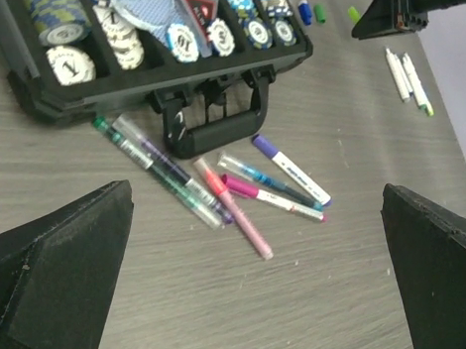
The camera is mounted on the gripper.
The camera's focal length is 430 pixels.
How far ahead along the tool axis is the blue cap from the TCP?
0.218 m
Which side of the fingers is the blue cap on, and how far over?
0.001 m to the right
